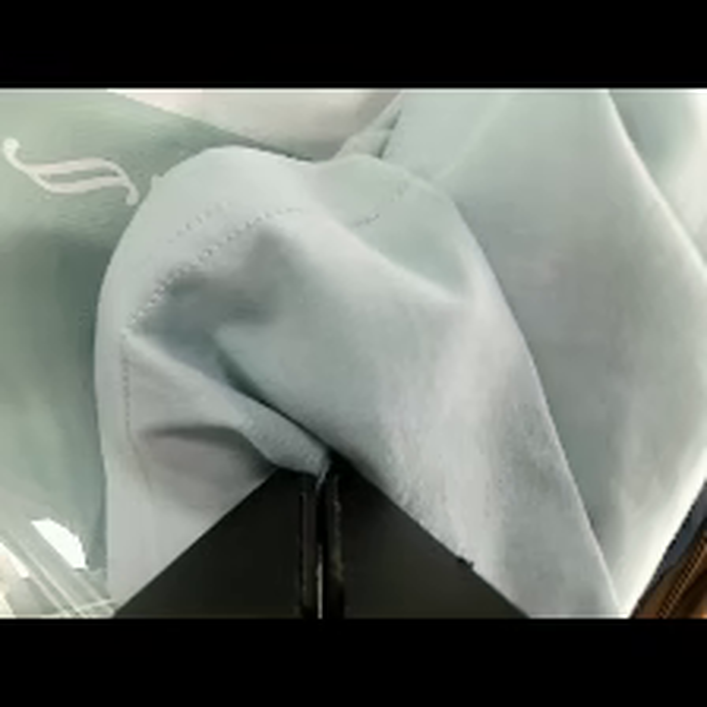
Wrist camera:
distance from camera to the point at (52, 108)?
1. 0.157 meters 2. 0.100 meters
1
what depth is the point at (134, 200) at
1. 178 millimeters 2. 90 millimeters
1
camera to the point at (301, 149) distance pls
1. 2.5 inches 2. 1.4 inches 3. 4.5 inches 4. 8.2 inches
4
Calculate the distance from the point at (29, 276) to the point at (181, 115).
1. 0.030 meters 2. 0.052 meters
2
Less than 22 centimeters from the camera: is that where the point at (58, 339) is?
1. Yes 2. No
1
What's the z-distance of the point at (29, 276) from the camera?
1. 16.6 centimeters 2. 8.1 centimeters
1
